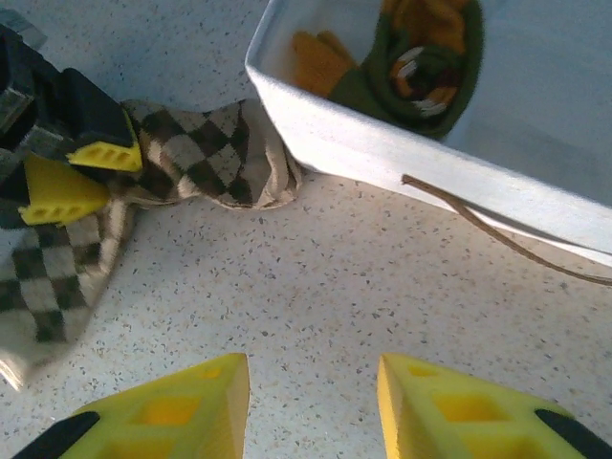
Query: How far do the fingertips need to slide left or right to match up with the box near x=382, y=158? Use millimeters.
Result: right 33 mm
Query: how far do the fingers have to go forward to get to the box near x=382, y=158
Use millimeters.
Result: around 104 mm
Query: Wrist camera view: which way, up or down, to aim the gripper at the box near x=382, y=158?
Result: up
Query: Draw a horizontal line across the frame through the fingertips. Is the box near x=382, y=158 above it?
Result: yes
